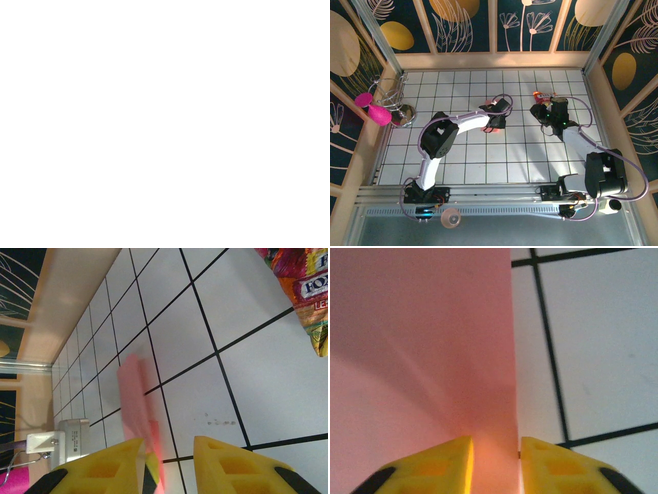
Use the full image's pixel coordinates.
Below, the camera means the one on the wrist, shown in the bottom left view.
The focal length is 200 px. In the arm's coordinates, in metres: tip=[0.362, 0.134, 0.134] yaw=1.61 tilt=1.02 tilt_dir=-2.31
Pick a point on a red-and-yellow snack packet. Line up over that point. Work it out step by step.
Red-and-yellow snack packet: pixel (302, 294)
Where the gripper would land: (276, 428)
Error right in the image ≈ 0.039 m
Error up in the image ≈ 0.095 m
Image right, in the arm's axes = (cos(yaw), sin(yaw)) = (cos(1.61), sin(1.61)) = (-0.039, 0.999)
Image up, in the arm's axes = (-sin(yaw), cos(yaw)) = (-0.999, -0.039)
Move = error right × image right + error up × image up = 0.039 × (-0.039, 0.999) + 0.095 × (-0.999, -0.039) = (-0.096, 0.035) m
Goal = tip + move = (0.362, 0.134) + (-0.096, 0.035) = (0.266, 0.169) m
Length of the move = √((-0.096)² + 0.035²) = 0.102 m
Lined up to begin with (within 0.02 m)? 0.102 ≥ 0.02, so no
